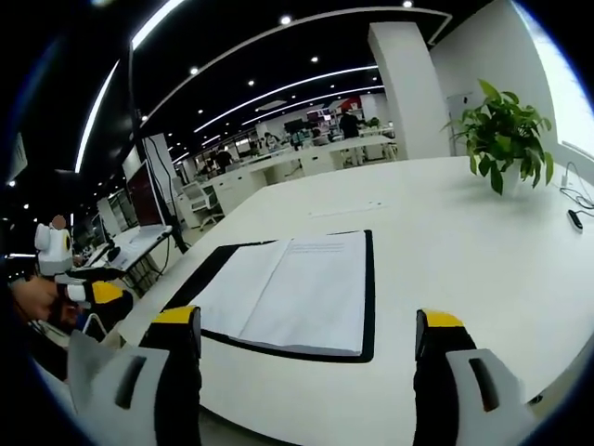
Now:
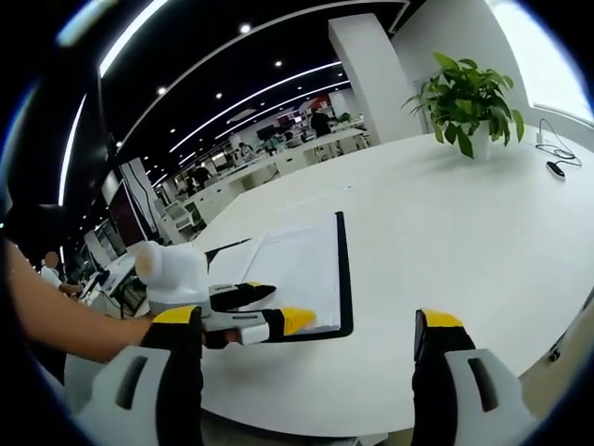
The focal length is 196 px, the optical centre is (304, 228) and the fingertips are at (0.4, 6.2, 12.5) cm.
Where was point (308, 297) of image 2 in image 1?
[332, 318]
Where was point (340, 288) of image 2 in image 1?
[364, 312]
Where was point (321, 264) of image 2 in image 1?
[348, 285]
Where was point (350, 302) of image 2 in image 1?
[373, 327]
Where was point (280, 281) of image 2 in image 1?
[304, 295]
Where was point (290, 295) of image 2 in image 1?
[313, 313]
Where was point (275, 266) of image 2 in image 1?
[300, 278]
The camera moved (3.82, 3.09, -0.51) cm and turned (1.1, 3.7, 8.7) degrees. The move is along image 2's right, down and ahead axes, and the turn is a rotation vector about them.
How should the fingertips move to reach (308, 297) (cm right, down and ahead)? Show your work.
In image 1: (332, 318)
Lens distortion: too large to triangulate
Estimated depth: about 25.7 cm
Right of the camera: about 0.6 cm
Down from the camera: about 9.5 cm
From the fingertips = (right, down, depth) - fingertips = (0.6, 9.5, 25.7) - (0.4, 6.2, 12.5) = (0.2, 3.3, 13.2) cm
Between the fingers? no
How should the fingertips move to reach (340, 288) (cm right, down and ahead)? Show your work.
In image 1: (364, 312)
Lens distortion: too large to triangulate
Estimated depth: about 26.5 cm
Right of the camera: about 5.1 cm
Down from the camera: about 8.5 cm
From the fingertips = (right, down, depth) - fingertips = (5.1, 8.5, 26.5) - (0.4, 6.2, 12.5) = (4.7, 2.3, 14.0) cm
Between the fingers? no
